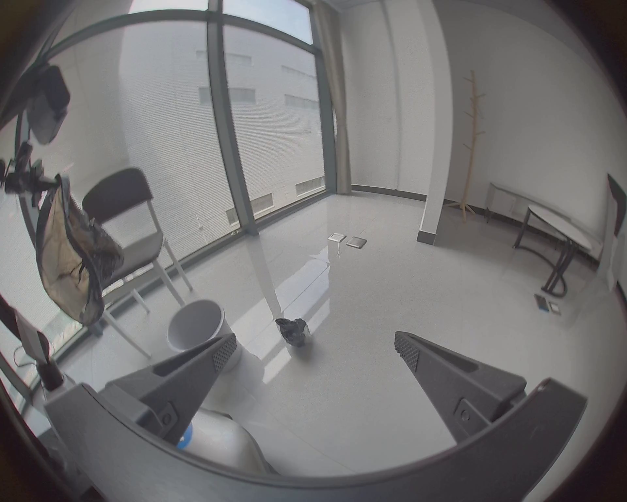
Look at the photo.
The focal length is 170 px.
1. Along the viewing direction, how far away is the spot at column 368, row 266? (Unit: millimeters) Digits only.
1015
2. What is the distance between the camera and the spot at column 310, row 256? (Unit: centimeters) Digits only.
115.7
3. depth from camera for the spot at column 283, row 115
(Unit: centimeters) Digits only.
150.2
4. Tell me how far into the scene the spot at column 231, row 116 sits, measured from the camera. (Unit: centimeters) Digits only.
97.4
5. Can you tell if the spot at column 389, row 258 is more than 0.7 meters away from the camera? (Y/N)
Y
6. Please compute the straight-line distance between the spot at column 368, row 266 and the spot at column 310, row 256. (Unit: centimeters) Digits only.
39.7
